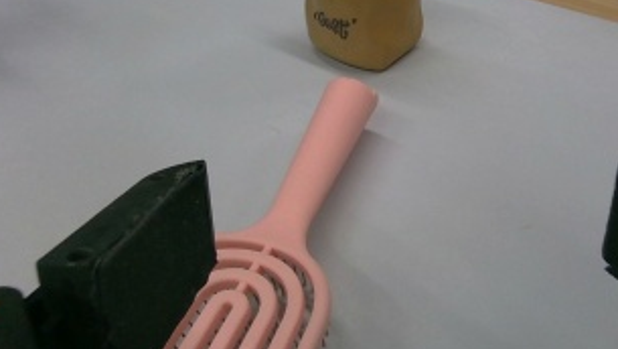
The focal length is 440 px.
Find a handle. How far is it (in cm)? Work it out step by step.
Position in the image: (349, 100)
Edges: (298, 148), (340, 169)
Size in the image = sqrt((340 - 298)^2 + (169 - 148)^2) = 47 px
Real size ≈ 2.3 cm
Depth = focal length * real size / size in the image = 440 * 2.3 / 47 = 21.5 cm
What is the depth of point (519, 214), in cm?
21.1
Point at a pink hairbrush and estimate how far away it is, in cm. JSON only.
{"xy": [248, 337], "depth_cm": 14.1}
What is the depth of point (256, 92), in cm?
29.7
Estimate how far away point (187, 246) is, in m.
0.081
